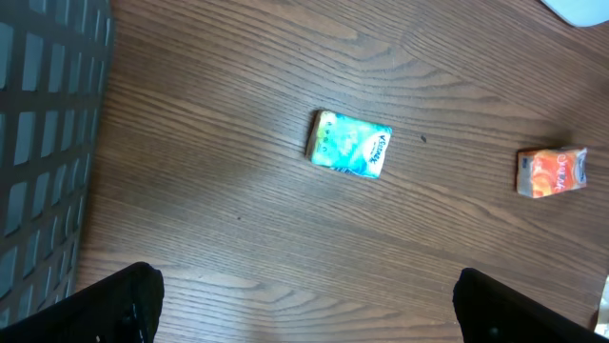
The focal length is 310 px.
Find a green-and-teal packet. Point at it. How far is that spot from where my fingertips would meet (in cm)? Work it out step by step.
Where the fingertips would meet: at (303, 282), depth ≈ 9.5 cm
Green-and-teal packet: at (347, 141), depth ≈ 29.8 cm
Forward = object depth − fingertip depth = 29.8 − 9.5 = 20.3 cm
Right of the fingertips ≈ 4.1 cm
Down from the fingertips ≈ -6.4 cm
Straight-line distance = √(forward² + right² + down²) = √(20.3² + 4.1² + (-6.4)²) = 21.7 cm
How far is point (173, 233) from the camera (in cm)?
31.3
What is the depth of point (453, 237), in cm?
37.8
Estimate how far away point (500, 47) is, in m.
0.342
